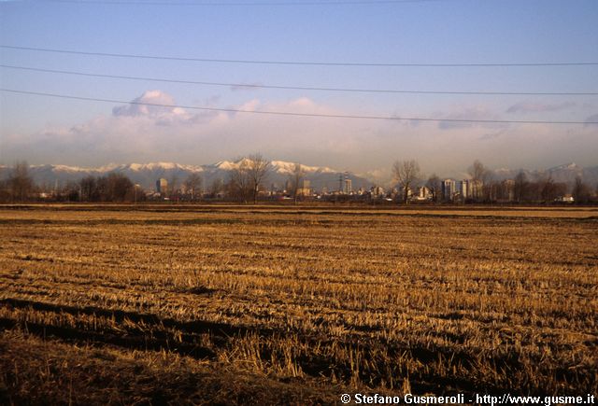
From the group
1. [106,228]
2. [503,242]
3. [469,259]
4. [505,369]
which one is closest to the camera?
[505,369]

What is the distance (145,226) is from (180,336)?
3469 centimetres

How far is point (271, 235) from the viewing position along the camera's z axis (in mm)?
33312

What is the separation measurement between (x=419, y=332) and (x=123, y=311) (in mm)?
5879

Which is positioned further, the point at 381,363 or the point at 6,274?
the point at 6,274

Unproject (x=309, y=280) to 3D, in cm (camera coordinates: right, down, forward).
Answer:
(30, 220, 1493)

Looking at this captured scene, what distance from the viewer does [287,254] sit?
22.4m

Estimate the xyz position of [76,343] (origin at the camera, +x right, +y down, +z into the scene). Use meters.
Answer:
(-3.68, 2.32, 8.70)

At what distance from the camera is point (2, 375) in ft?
21.6

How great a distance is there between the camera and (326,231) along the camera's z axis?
3819cm

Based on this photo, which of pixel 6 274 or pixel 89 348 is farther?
pixel 6 274

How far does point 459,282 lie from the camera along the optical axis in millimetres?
14961

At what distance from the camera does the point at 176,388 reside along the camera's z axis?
627cm

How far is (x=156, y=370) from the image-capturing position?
6930 millimetres

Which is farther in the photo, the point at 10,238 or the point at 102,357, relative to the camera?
the point at 10,238

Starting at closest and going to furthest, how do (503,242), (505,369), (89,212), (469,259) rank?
(505,369) < (469,259) < (503,242) < (89,212)

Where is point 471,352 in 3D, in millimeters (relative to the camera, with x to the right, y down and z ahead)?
(2582, 2239, 7883)

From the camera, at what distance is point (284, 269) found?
17.4 metres

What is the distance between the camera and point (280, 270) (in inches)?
673

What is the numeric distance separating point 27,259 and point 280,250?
1035cm

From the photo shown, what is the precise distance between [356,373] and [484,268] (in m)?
12.4

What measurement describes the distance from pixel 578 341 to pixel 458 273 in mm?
8219

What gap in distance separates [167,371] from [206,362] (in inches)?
30.3
